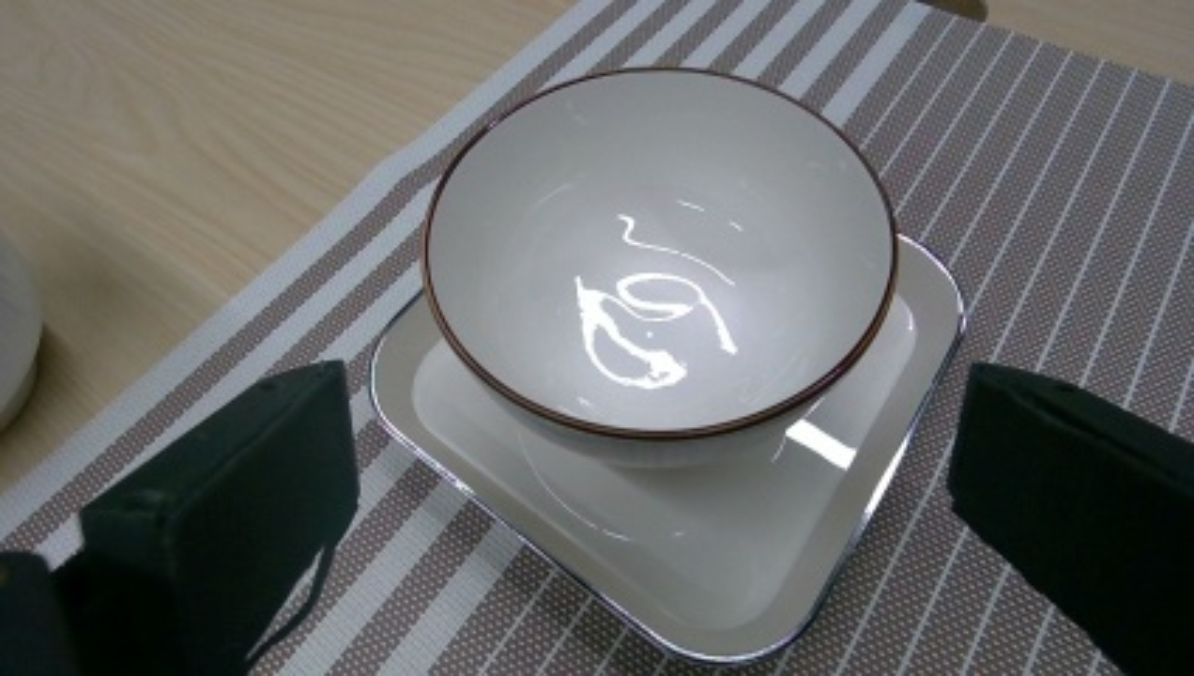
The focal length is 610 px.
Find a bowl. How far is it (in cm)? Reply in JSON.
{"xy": [581, 212], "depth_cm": 19.2}
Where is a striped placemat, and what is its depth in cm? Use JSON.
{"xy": [1020, 139], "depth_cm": 24.7}
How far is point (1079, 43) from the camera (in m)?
0.274
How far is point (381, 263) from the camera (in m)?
0.237
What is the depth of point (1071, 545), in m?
0.069
